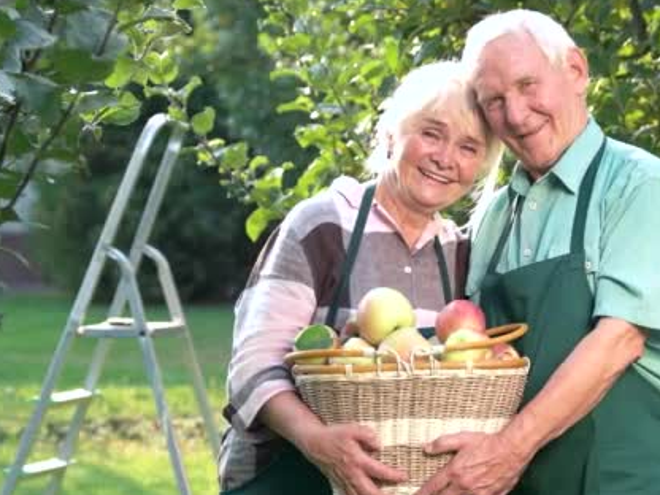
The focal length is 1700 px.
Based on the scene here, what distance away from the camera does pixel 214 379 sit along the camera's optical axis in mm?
13046

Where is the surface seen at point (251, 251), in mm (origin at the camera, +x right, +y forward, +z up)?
(-937, 20261, -47)

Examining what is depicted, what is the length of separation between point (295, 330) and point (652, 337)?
23.7 inches

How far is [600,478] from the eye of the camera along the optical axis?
2.76m

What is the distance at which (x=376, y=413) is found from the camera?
2583mm

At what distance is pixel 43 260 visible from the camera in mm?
20262

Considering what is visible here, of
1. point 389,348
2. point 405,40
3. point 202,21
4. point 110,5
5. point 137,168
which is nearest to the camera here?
point 110,5

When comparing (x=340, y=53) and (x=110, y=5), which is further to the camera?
(x=340, y=53)

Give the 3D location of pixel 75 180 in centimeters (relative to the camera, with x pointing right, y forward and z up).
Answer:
(-284, 1891, 75)

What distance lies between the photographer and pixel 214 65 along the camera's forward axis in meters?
18.5

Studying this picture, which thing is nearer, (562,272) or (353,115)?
(562,272)

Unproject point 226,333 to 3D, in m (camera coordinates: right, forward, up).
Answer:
(-1.02, 16.60, -0.85)

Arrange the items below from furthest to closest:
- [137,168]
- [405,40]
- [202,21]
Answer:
[202,21]
[137,168]
[405,40]

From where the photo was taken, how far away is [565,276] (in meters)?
2.75

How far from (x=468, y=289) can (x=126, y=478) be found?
631cm

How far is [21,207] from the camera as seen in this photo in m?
2.01

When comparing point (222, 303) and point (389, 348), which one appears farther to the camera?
point (222, 303)

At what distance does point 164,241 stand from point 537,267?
54.7 ft

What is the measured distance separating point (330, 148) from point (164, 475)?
15.1ft

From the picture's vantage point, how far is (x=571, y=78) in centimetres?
287

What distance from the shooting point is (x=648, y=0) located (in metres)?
4.67

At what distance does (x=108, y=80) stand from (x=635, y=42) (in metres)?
2.84

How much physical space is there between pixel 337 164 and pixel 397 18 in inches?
19.6
